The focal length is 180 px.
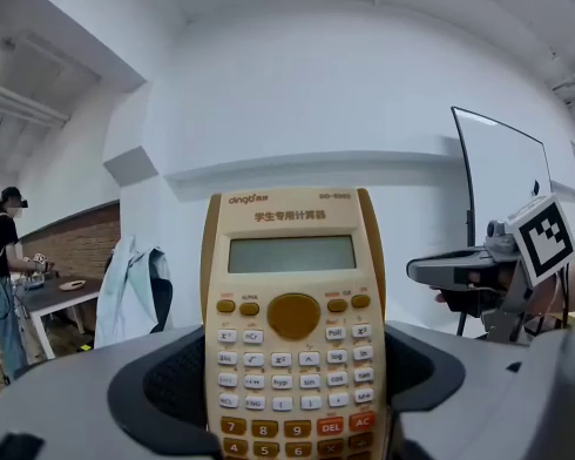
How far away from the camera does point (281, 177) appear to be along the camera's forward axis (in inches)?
41.02

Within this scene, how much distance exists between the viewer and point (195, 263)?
1089 mm

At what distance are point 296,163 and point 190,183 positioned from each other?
717 mm

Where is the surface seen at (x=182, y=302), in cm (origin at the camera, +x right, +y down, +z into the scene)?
(-68.9, 47.0, 101.8)

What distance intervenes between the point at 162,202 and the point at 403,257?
4.940ft

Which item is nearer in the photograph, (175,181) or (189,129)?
(189,129)

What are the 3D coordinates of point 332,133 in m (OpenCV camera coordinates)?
(0.234, -0.511, 0.846)

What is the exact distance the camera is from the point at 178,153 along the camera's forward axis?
3.069ft

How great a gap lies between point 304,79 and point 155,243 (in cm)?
131.6

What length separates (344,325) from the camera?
8.6 cm

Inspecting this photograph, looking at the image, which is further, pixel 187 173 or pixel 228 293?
pixel 187 173

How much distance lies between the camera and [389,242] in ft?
3.191

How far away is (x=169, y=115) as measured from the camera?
0.951 meters

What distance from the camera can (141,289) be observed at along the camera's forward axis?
577mm

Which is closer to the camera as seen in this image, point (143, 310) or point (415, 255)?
point (143, 310)

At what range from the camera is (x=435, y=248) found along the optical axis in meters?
0.935

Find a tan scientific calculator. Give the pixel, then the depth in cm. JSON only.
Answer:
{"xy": [293, 344], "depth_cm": 8.3}

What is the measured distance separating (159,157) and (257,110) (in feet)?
2.135
